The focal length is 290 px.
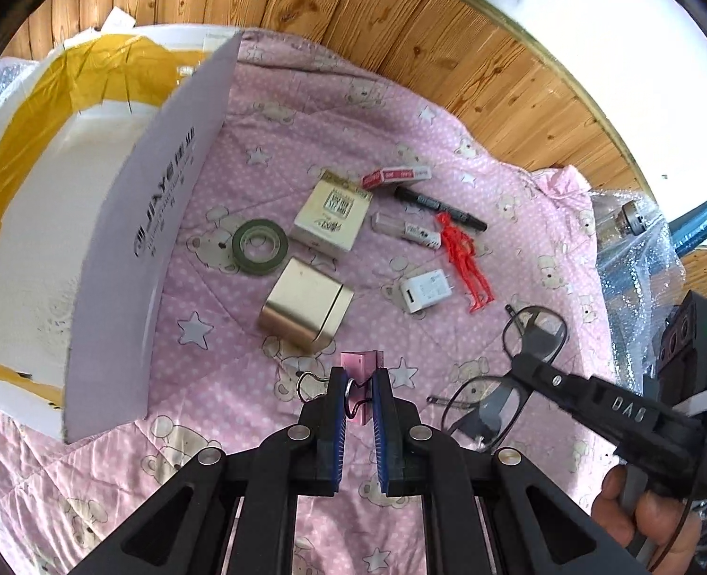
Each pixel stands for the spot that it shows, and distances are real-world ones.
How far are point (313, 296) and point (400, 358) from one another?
0.11m

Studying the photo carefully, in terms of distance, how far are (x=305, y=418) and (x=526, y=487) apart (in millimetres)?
71

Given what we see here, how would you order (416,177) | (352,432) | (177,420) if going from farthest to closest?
(416,177) → (352,432) → (177,420)

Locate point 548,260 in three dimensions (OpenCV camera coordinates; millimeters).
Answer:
(318, -47, 398)

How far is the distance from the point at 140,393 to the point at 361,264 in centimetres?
21.5

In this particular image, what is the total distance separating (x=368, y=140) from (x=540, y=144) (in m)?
0.33

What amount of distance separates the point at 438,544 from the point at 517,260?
40.3 centimetres

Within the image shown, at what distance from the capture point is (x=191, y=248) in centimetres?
21.5

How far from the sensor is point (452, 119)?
37.0 centimetres

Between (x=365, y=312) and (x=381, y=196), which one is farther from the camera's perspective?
(x=381, y=196)

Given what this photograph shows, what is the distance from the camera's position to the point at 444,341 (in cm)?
27.6

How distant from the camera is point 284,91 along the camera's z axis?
296 millimetres

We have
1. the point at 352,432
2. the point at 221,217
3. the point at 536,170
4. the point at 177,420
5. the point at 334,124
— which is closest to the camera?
the point at 177,420

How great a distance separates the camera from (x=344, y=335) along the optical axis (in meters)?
0.24

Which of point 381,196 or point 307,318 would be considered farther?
point 381,196

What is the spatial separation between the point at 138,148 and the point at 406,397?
0.869 feet

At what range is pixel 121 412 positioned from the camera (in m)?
0.12

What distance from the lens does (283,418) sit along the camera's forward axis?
0.643 ft

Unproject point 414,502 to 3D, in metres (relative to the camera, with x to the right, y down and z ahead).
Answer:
(0.054, 0.194, 0.207)

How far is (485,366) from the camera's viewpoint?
286mm

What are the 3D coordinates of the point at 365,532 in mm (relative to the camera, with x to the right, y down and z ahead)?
(10, 208, 183)

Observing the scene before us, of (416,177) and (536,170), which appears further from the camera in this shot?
(536,170)

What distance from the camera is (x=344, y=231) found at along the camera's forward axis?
9.74 inches
